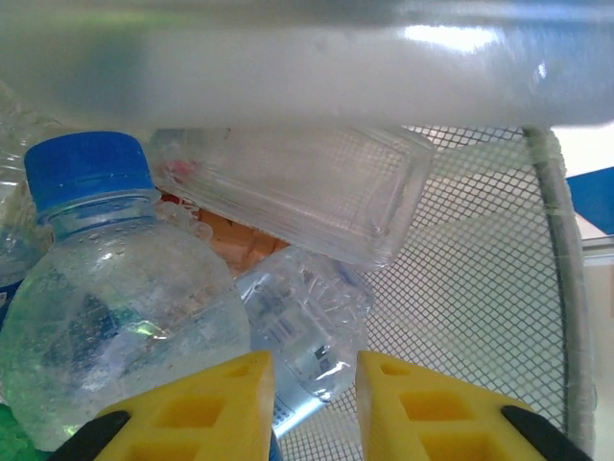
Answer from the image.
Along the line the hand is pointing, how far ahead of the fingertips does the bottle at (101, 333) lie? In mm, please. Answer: Roughly 16 millimetres.
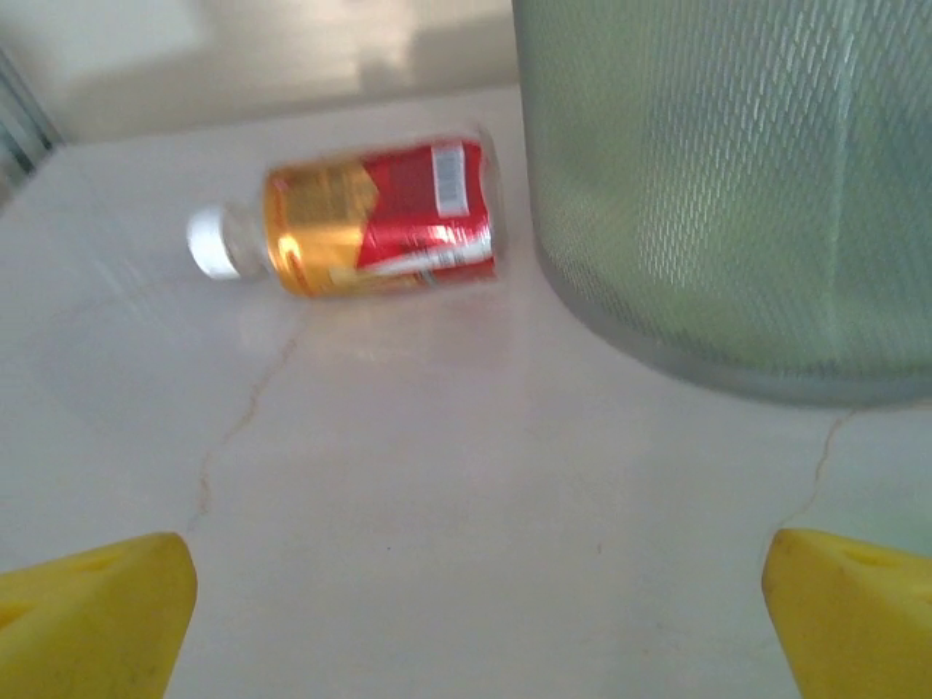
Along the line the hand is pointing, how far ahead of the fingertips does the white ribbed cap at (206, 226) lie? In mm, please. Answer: Roughly 170 millimetres.
